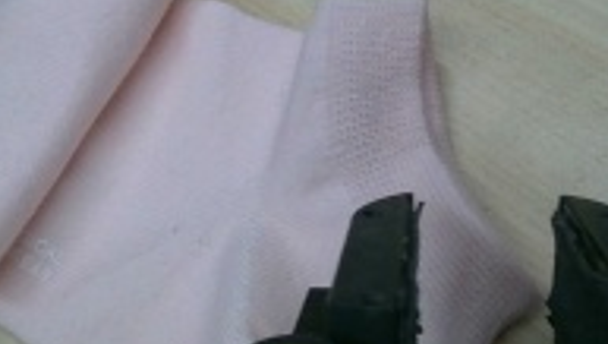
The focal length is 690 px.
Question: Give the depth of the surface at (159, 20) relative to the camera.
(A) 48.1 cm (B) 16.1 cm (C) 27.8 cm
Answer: (B) 16.1 cm

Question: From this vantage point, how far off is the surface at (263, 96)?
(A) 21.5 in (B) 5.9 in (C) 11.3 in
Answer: (B) 5.9 in

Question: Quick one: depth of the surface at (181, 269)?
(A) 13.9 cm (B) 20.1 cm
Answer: (A) 13.9 cm

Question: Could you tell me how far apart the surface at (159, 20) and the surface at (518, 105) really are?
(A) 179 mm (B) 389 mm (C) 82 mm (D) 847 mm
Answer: (C) 82 mm

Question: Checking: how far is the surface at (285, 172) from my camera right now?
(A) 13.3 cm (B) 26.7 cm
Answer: (A) 13.3 cm

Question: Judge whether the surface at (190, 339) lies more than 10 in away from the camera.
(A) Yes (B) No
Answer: (B) No

